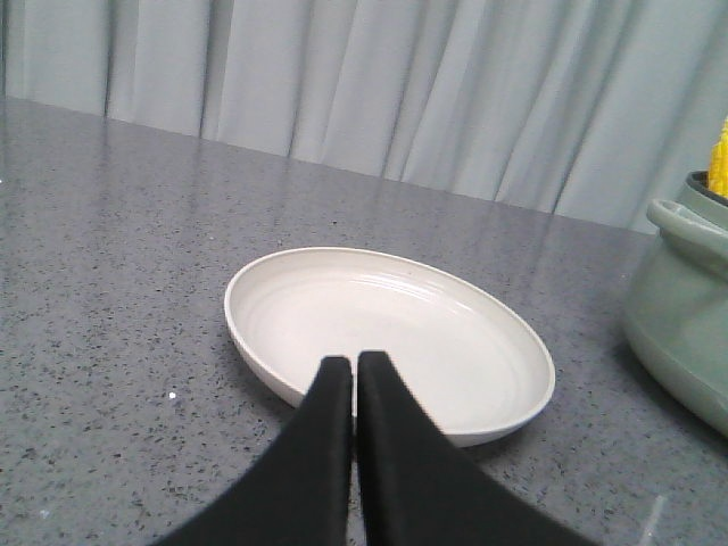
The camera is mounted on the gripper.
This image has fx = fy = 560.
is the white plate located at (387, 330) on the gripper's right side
yes
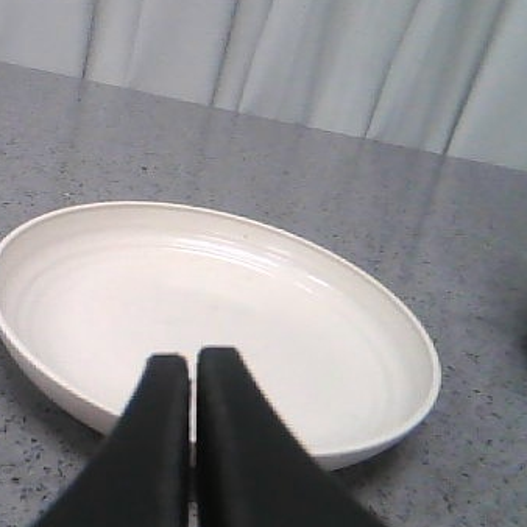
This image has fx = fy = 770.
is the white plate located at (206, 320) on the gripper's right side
yes
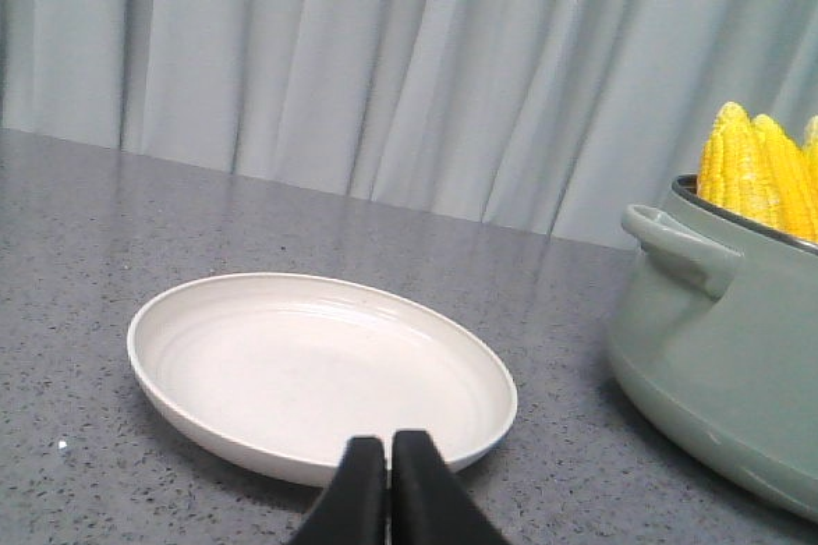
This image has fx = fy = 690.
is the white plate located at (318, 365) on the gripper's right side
no
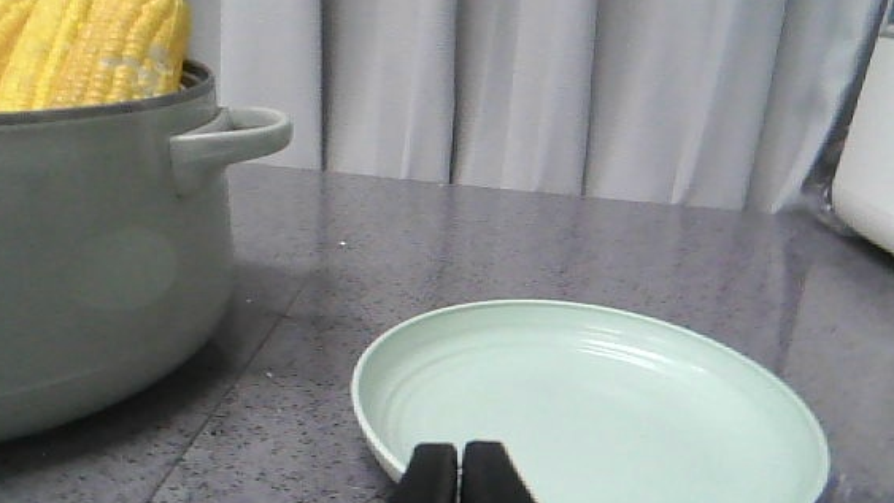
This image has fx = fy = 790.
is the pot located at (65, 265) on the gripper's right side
no
